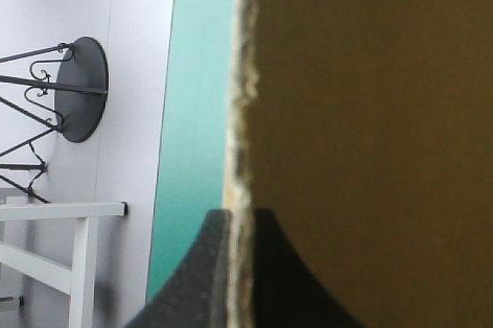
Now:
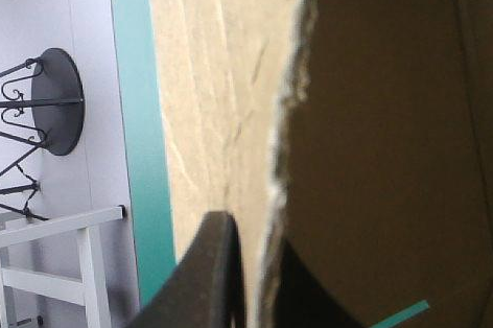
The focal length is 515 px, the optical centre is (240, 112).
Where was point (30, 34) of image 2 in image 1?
[68, 20]
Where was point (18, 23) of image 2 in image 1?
[58, 7]
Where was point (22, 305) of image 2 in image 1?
[7, 282]
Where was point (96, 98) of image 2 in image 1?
[120, 93]
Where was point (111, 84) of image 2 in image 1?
[138, 81]
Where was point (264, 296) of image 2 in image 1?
on the gripper
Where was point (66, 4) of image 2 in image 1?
out of view
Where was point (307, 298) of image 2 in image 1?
on the gripper
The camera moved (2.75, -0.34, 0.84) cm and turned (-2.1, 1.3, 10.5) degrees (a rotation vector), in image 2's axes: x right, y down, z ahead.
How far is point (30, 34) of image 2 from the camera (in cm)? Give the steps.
Same point in image 1: (68, 20)
Lens distortion: small
Corrected for the turn = (68, 20) rotated by (2.1, -1.3, -10.5) degrees = (38, 34)
Parallax in x = 38 - 30 = 8 px, too small to triangulate
Depth: about 207.4 cm
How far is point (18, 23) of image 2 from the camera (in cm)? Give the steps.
Same point in image 1: (58, 7)
Lens distortion: small
Corrected for the turn = (58, 7) rotated by (2.1, -1.3, -10.5) degrees = (25, 23)
Parallax in x = 25 - 18 = 7 px, too small to triangulate
Depth: about 213.9 cm
